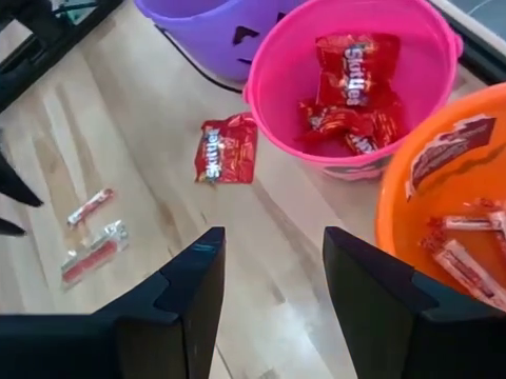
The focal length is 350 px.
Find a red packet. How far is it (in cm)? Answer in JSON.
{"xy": [227, 147], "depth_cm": 39.2}
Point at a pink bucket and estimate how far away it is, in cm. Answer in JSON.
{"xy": [286, 68], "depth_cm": 30.9}
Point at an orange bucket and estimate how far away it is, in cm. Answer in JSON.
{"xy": [499, 148], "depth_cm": 23.4}
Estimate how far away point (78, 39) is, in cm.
56.1
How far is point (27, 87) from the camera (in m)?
0.581
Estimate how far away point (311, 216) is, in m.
0.345
